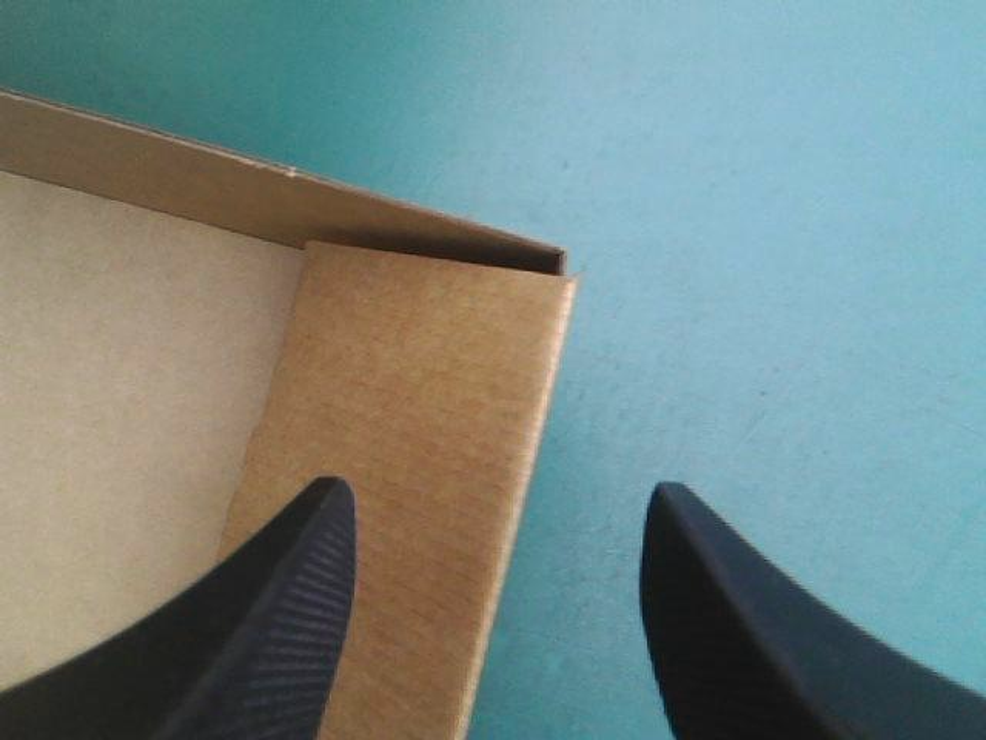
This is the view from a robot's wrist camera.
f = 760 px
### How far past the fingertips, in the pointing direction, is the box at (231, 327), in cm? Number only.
15.4

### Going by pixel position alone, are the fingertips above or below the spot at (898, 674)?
above

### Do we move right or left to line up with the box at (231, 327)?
left

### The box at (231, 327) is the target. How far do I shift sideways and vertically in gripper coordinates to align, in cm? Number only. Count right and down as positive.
(-9.5, 2.2)

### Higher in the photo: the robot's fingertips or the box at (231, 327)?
the box at (231, 327)

